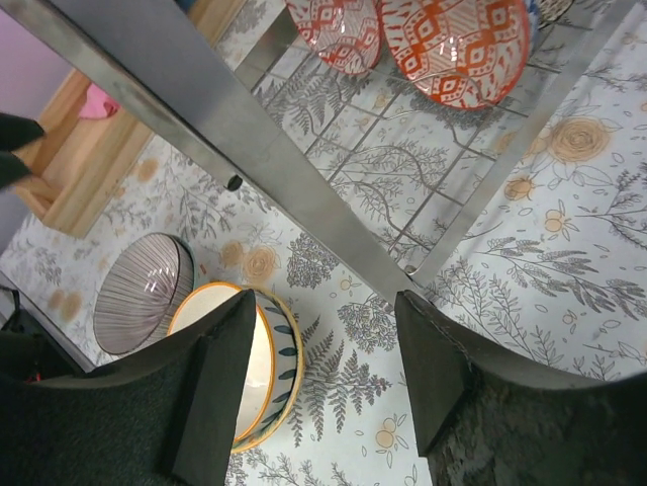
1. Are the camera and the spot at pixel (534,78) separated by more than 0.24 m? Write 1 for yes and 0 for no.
1
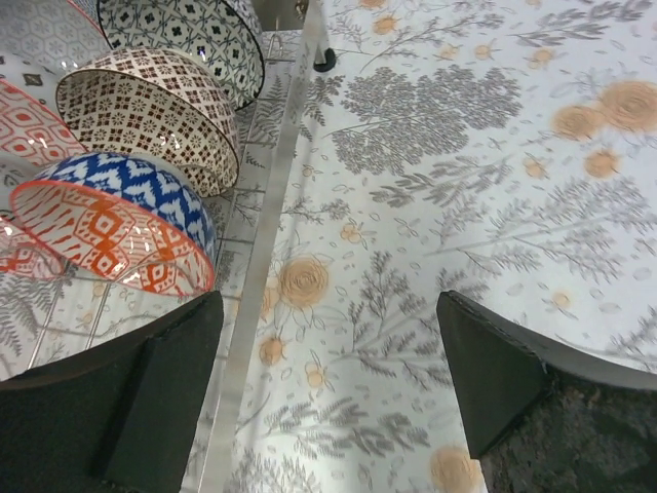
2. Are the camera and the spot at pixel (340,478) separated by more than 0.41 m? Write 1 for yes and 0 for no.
0
